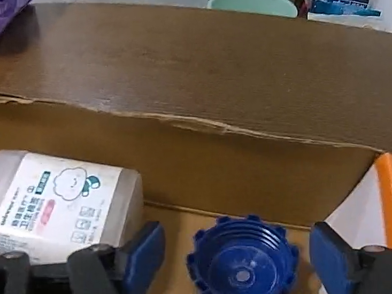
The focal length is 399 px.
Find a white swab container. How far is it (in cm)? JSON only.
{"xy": [50, 205], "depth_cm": 16.9}
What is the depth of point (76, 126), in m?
0.19
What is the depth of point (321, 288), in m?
0.19
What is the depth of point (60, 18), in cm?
39.8
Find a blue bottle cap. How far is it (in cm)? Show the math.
Location: (242, 272)
Endpoints: (193, 243), (293, 288)
Apparent size = sqrt((293 - 193)^2 + (288 - 243)^2) = 110 px
True size: about 5.3 cm
Distance = focal length * true size / apparent size = 399 * 5.3 / 110 = 19.2 cm
